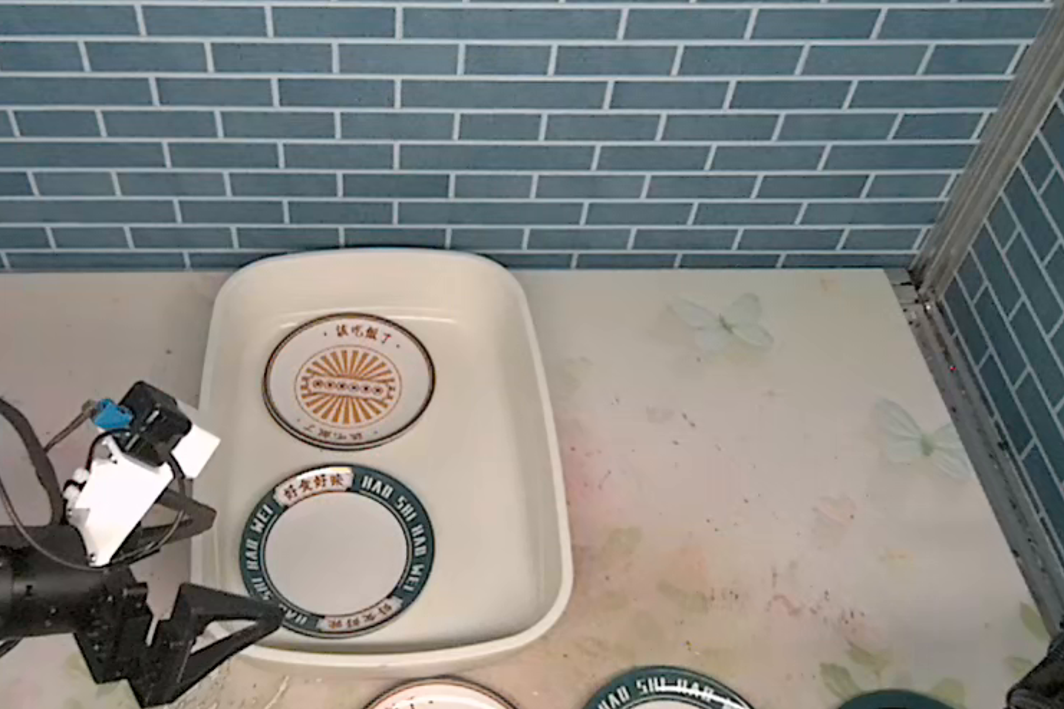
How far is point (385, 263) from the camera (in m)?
1.13
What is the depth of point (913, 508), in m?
1.07
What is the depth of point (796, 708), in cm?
91.0
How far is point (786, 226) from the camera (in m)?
1.23
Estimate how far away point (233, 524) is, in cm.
101.0
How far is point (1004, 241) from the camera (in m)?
1.15
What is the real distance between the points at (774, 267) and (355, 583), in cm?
66.9
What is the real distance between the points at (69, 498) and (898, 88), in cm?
94.6
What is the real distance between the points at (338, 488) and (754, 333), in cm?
51.4
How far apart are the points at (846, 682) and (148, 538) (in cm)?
63.8
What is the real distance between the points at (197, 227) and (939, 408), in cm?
84.2
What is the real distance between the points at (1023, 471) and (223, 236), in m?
0.91
